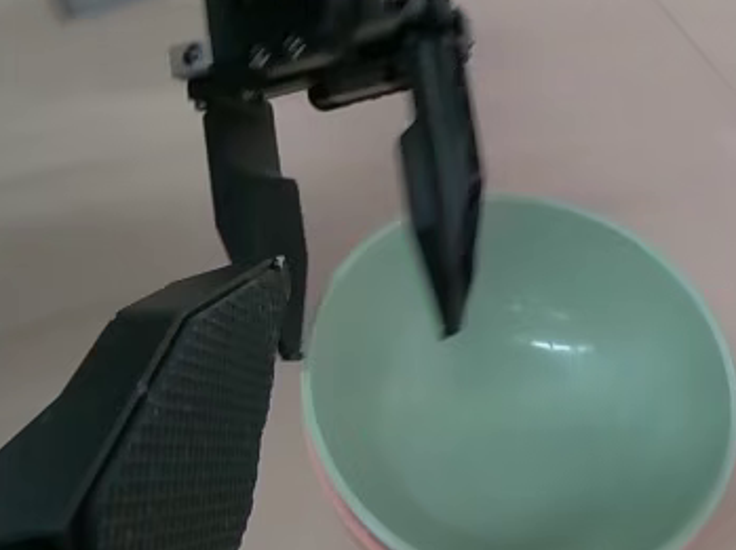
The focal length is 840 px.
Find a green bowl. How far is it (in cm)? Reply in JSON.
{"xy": [536, 456], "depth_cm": 29.2}
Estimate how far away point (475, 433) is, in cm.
29.4
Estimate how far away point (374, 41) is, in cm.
21.4
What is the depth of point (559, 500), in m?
0.278
